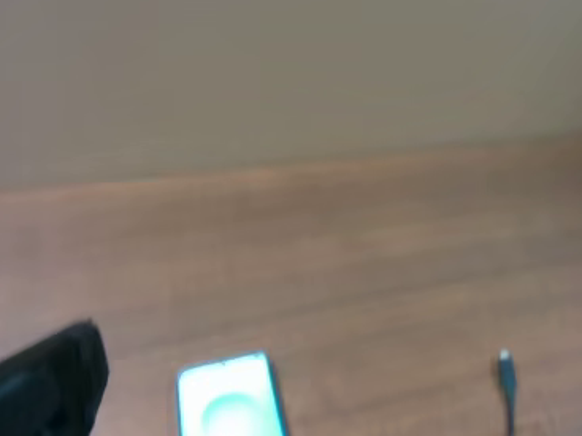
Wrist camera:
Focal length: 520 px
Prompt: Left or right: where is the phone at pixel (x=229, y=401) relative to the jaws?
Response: left

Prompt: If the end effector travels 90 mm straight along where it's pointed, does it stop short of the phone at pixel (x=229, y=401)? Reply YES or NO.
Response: YES

